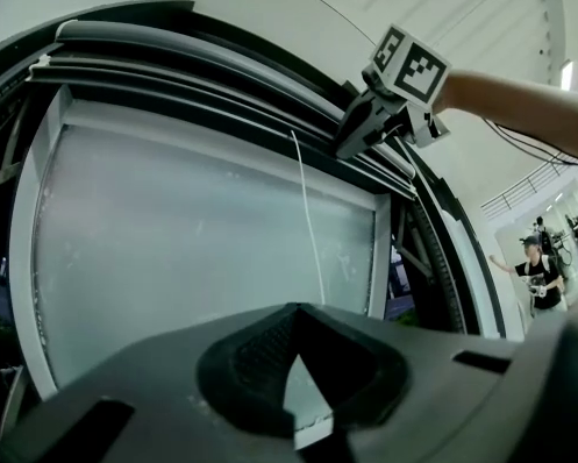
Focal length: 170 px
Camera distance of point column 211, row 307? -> 27.3cm
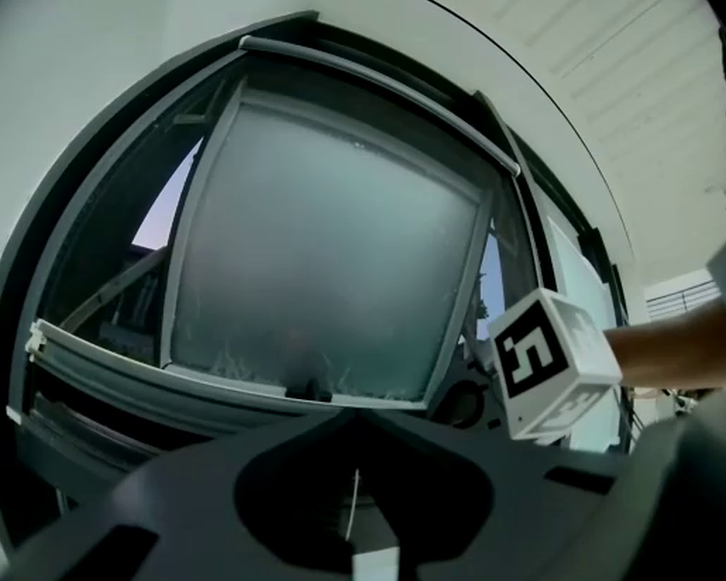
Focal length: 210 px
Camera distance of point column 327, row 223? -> 50.1cm
